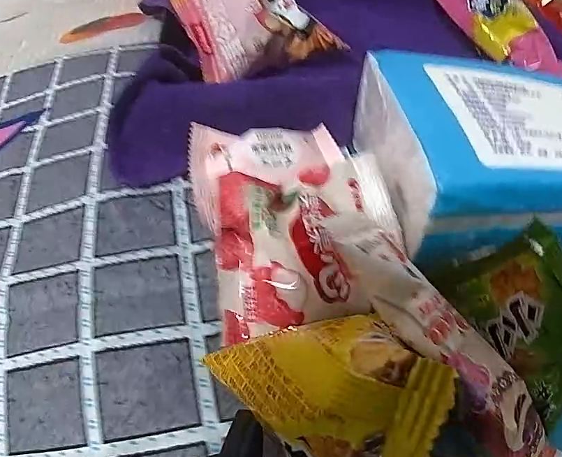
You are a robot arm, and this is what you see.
Q1. Check whether the spot at pixel (183, 365) lies at a greater depth than the spot at pixel (338, 443).
1) No 2) Yes
A1. 2)

Q2. Judging from the image, how far is the spot at pixel (369, 356) from the spot at pixel (183, 365)?
1) 3.1 inches 2) 10.6 inches 3) 5.7 inches 4) 1.7 inches
A2. 1)

Q3. What depth does the camera see the spot at pixel (369, 356) at?
1) 3.5 inches 2) 2.4 inches
A3. 1)

